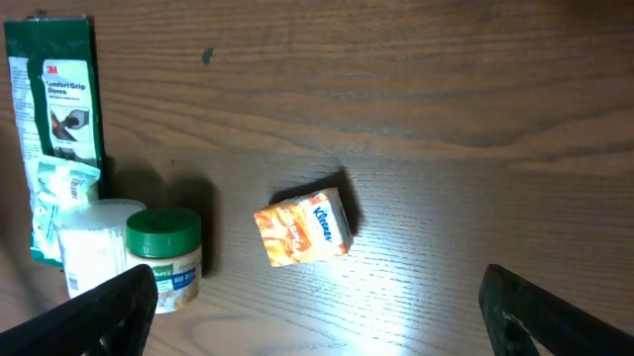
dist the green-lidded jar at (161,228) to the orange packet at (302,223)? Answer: 12.9 cm
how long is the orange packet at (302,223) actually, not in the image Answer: 7.4 cm
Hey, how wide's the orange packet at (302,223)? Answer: 5.2 cm
